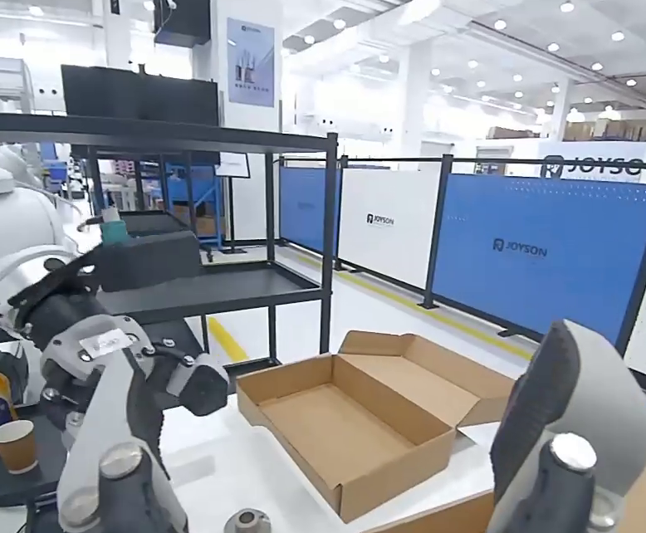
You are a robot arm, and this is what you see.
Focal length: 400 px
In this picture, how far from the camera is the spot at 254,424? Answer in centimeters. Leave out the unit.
62.6
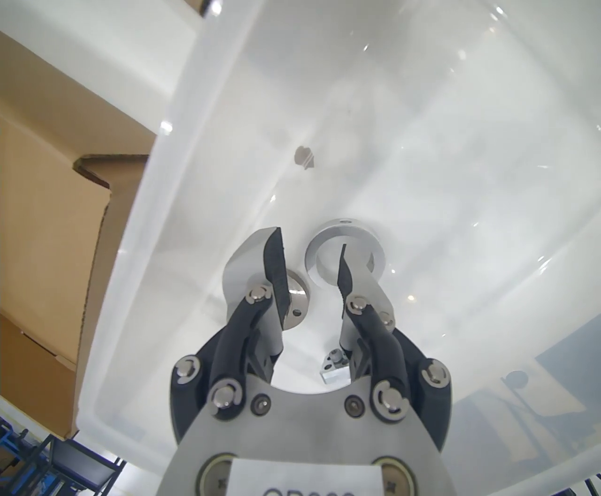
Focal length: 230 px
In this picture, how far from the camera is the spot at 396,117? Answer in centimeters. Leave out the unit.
11.6
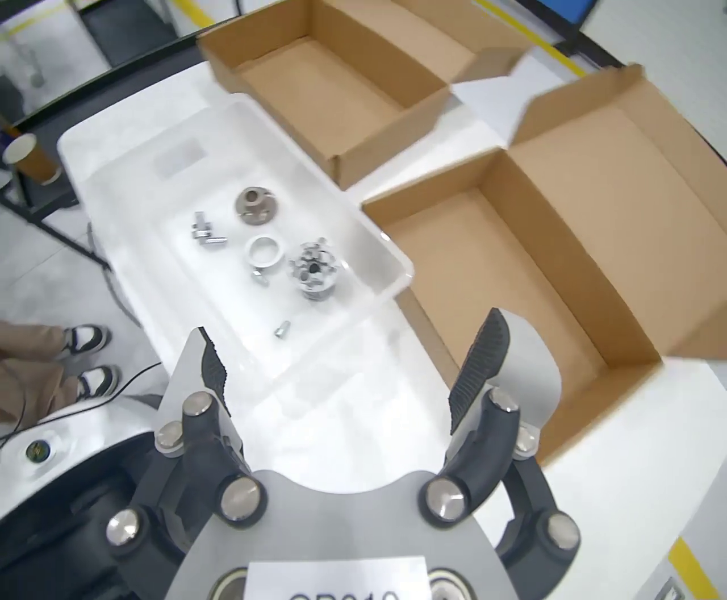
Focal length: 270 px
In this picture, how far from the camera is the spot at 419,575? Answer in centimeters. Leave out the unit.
4.5
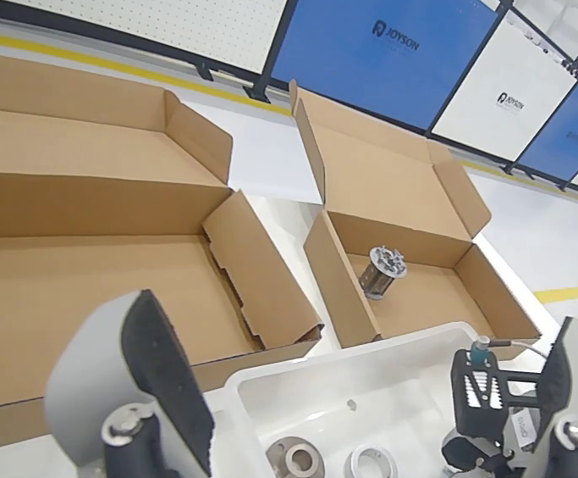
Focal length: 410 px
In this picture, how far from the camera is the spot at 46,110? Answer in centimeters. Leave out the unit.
55.4
